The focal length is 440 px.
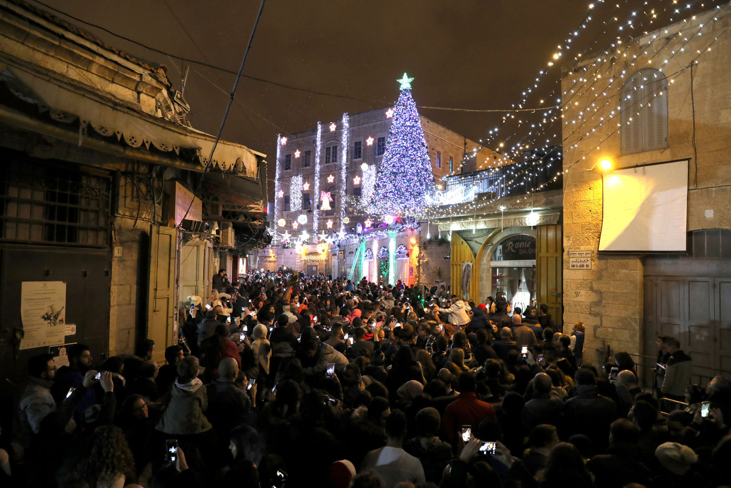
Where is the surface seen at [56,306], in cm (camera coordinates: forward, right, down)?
(652, -460, 93)

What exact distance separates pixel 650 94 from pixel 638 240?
3245 millimetres

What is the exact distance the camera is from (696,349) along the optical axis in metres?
8.96

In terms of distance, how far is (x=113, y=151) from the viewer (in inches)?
238

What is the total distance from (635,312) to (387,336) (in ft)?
18.4

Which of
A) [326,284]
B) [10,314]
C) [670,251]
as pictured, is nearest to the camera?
[10,314]

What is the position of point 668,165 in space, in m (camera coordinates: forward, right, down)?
(9.31, 6.43, -1.66)

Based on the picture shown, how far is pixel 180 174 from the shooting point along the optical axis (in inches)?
369

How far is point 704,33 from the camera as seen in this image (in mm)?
8883

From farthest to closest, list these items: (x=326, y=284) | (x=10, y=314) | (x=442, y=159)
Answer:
(x=442, y=159) → (x=326, y=284) → (x=10, y=314)

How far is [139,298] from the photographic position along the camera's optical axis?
7.89m

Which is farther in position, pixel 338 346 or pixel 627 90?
pixel 627 90

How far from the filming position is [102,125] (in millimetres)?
5676

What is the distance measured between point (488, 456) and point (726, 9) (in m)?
10.1

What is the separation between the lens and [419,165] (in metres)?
24.5

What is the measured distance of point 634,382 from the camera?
525 centimetres

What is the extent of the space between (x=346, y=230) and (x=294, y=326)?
101 feet

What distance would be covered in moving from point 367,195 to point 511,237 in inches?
983

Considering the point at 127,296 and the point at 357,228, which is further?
the point at 357,228

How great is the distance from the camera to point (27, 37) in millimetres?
6641

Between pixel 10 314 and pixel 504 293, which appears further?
pixel 504 293

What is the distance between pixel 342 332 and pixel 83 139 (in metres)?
4.66

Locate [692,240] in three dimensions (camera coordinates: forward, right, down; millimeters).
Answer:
(9008, 6721, -70)
